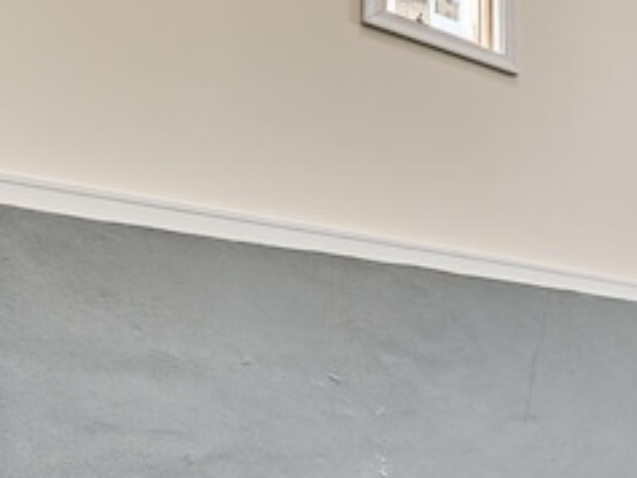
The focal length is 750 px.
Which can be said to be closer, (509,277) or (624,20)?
(509,277)

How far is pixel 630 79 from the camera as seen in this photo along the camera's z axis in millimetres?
2179

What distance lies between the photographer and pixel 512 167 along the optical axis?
1.90 m

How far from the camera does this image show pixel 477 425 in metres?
1.51

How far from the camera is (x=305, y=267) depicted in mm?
1482

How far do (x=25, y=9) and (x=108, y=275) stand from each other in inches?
21.0

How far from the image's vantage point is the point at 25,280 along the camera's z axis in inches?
51.4

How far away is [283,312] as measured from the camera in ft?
4.70

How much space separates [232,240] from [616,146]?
123cm

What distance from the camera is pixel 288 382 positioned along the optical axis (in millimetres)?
1397

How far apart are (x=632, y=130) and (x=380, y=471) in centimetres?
133

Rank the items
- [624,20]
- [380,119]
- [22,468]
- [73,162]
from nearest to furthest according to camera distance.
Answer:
[22,468] → [73,162] → [380,119] → [624,20]

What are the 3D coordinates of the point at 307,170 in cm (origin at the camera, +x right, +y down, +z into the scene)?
(-1, -14, 166)

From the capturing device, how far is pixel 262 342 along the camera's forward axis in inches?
55.2

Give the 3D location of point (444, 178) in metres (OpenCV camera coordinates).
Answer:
(0.31, -0.14, 1.81)

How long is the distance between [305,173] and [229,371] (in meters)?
0.49

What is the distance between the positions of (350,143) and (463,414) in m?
0.65

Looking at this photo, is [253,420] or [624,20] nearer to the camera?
[253,420]

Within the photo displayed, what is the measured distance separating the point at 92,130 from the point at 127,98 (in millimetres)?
95

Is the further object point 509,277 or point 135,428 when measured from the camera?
point 509,277

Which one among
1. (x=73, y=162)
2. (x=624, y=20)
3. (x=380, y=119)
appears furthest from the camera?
(x=624, y=20)

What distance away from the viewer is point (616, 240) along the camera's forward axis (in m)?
1.98

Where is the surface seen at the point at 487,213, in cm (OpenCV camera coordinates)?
(42, -6, 183)
